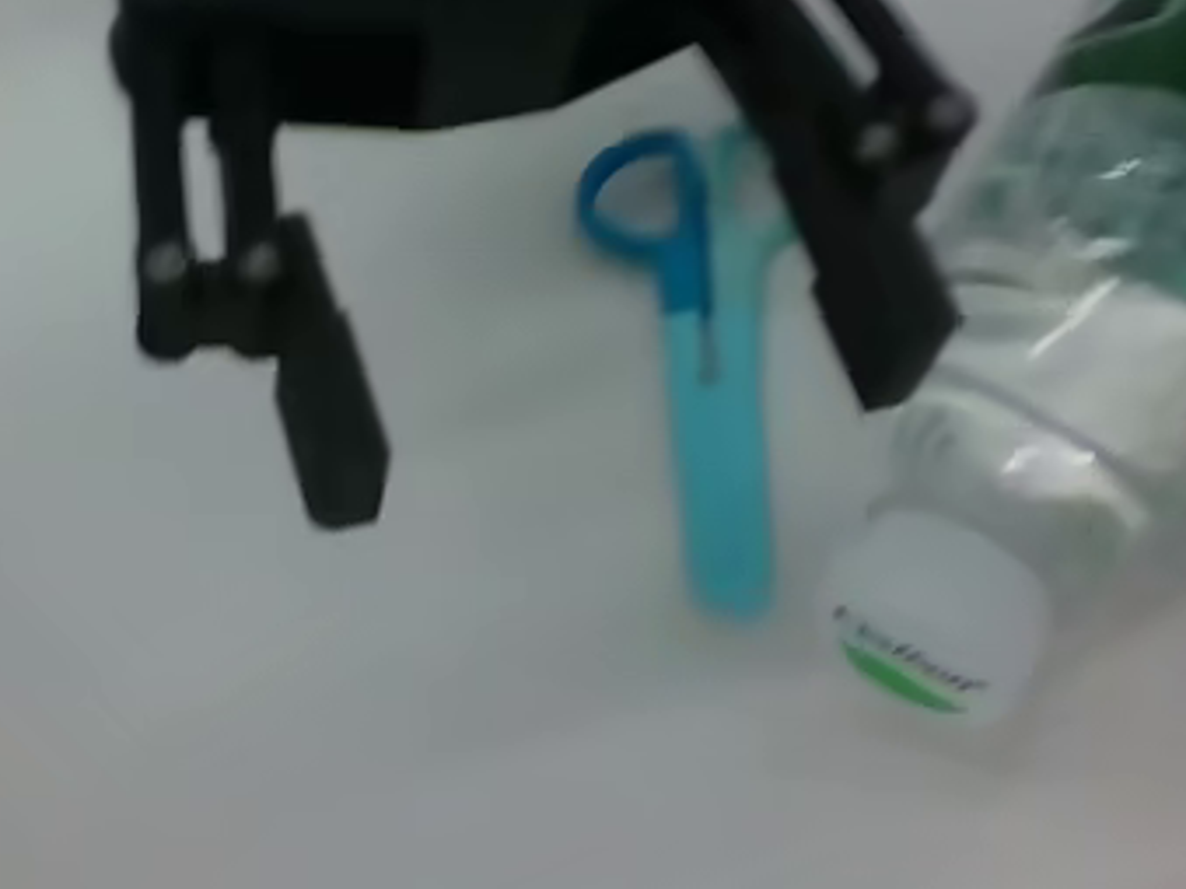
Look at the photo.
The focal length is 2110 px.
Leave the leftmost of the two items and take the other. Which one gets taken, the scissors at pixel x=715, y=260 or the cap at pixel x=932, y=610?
The cap
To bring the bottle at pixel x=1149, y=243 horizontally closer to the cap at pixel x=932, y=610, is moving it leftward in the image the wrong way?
No
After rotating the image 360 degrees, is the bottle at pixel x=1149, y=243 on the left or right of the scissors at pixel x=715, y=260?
Right
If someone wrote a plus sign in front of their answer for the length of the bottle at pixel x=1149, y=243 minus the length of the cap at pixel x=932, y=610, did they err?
No
